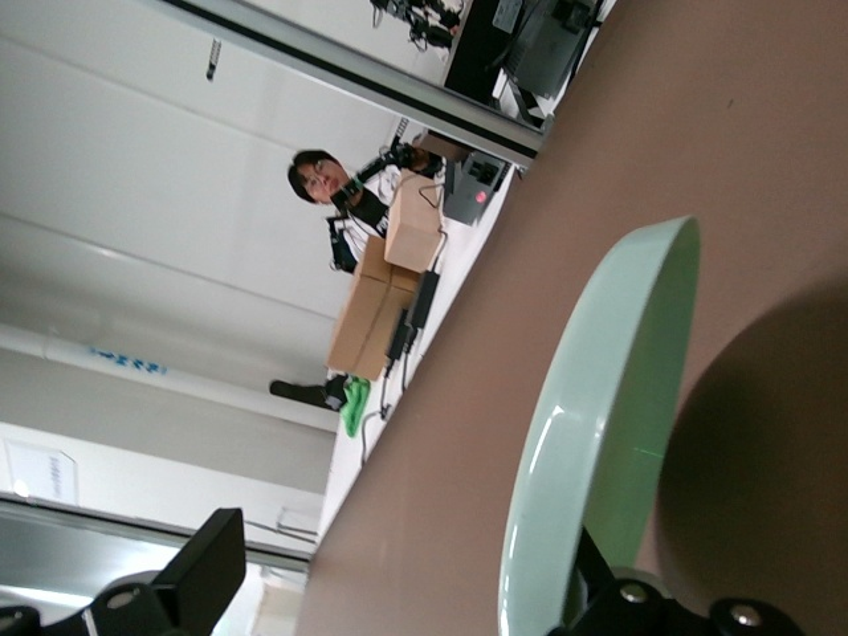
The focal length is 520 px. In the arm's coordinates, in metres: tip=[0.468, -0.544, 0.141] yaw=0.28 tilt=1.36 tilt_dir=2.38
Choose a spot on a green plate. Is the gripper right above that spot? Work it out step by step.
Green plate: at (596, 437)
Going straight down, the gripper lands at: (761, 594)
Offset right in the picture: about 0.057 m (as if seen from straight overhead; perspective puts the point's pixel left of the landing spot)
Offset up in the picture: about -0.001 m
Picture right, in the arm's axes = (cos(yaw), sin(yaw)) = (cos(0.28), sin(0.28)) = (0.961, 0.276)
Picture up, in the arm's axes = (-sin(yaw), cos(yaw)) = (-0.276, 0.961)
Move = offset right * picture right + offset up * picture up = 0.057 * (0.961, 0.276) + (-0.001) * (-0.276, 0.961) = (0.055, 0.015) m
Goal = tip + move = (0.468, -0.544) + (0.055, 0.015) = (0.523, -0.529) m
Distance to move = sqrt(0.055^2 + 0.015^2) = 0.057 m
Lined up (within 0.02 m)? 0.057 >= 0.02, so no
